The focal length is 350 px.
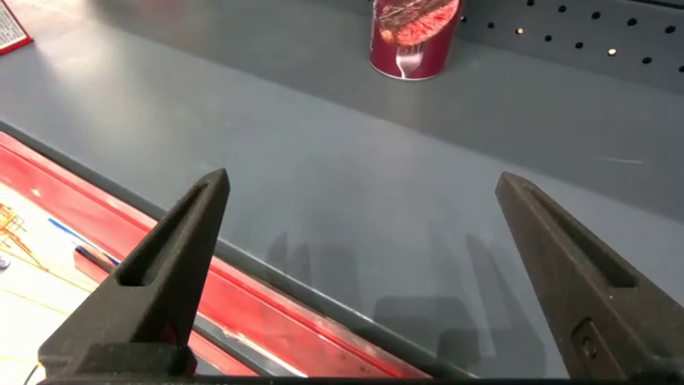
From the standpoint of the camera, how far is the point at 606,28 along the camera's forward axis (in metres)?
0.34

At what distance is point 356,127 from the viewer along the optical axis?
0.29 m

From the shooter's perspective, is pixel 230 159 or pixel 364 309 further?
pixel 230 159

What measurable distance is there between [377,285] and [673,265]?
0.18 m

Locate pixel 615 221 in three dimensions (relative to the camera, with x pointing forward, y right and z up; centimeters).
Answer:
(23.0, 18.2, -2.0)

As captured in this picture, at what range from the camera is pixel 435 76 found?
33.9 centimetres

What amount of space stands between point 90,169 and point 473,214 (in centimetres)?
28.0

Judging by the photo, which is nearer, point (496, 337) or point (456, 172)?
point (496, 337)

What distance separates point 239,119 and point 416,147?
147 mm

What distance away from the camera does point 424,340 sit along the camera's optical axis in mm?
179

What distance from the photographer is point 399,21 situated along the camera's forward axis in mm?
311

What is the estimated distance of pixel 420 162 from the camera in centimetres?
26.2

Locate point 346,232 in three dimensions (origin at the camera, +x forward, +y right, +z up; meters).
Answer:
(0.223, 0.004, -0.026)

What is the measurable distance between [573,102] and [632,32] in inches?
3.79

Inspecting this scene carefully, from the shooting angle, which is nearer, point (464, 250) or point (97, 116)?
point (464, 250)

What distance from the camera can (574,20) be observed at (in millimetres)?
346

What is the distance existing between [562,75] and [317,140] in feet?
0.84

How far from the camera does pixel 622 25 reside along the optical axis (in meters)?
0.33

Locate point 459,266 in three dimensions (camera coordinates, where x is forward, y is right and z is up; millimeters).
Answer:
(207, 70, -45)

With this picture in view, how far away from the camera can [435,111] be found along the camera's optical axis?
11.83 inches

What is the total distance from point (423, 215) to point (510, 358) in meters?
0.09
